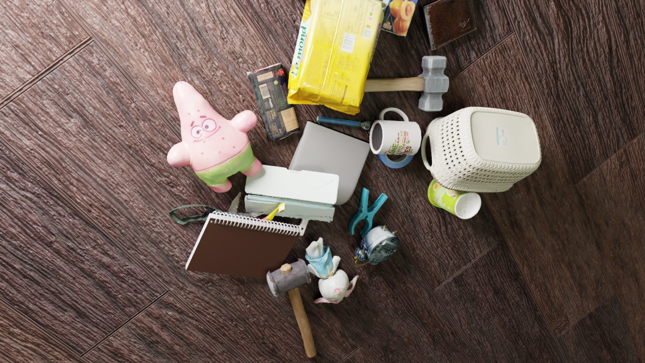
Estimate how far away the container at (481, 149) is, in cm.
105.2
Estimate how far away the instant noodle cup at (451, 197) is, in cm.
113.1
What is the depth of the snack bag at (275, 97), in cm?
96.1
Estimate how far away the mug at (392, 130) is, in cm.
102.2
